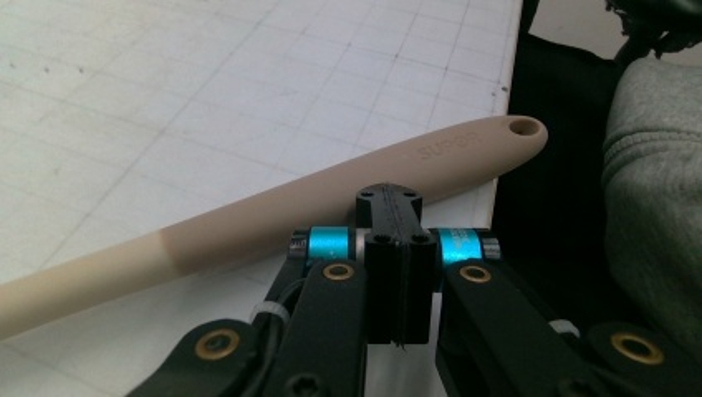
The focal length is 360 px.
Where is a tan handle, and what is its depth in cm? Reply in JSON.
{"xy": [452, 159], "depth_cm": 11.0}
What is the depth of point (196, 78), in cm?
15.5
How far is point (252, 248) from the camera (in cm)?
9.4
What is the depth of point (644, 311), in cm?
18.2
